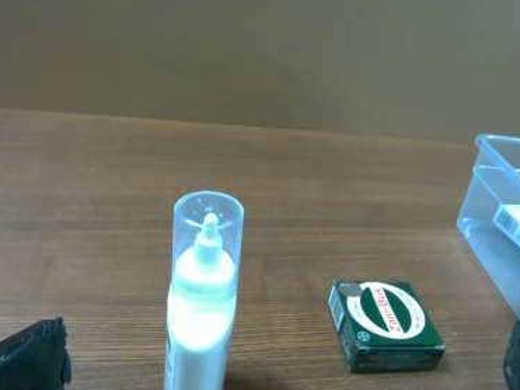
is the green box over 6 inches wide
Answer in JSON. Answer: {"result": false}
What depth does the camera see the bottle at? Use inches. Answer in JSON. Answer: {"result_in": 7.1}
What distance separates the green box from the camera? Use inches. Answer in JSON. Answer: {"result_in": 11.9}
